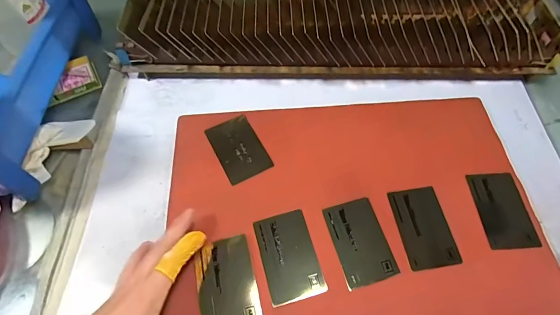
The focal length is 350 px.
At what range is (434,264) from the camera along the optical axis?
33.4 cm

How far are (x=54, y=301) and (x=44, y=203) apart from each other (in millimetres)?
124

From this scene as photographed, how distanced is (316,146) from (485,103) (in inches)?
9.25

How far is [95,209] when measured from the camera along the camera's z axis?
389 mm

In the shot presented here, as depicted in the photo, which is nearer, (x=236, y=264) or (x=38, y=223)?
(x=236, y=264)

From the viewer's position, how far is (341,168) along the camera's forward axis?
39.9 cm

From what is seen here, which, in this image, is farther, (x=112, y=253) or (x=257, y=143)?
(x=257, y=143)

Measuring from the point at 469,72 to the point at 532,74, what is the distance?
8.9 cm

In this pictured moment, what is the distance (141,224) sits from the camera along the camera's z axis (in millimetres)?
375

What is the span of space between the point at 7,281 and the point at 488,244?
0.48 m

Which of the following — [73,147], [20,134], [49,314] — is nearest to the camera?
[49,314]

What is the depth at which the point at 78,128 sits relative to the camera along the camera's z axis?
0.45m

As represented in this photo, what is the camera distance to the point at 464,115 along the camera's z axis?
426 mm

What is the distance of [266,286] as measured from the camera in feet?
1.08

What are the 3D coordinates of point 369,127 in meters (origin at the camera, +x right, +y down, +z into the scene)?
(0.111, -0.037, 0.421)

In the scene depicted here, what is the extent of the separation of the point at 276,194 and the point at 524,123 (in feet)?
1.08

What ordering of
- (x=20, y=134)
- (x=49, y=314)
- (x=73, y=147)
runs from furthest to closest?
(x=73, y=147) > (x=20, y=134) > (x=49, y=314)

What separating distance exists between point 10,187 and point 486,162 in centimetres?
51.7

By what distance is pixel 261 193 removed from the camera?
384 millimetres

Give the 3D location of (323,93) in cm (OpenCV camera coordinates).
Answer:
(6.0, -8.7, 46.3)

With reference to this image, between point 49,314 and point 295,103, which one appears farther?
point 295,103

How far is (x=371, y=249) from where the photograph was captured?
13.58 inches

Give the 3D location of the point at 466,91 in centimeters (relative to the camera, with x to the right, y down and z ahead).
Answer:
(25.5, -9.0, 45.8)
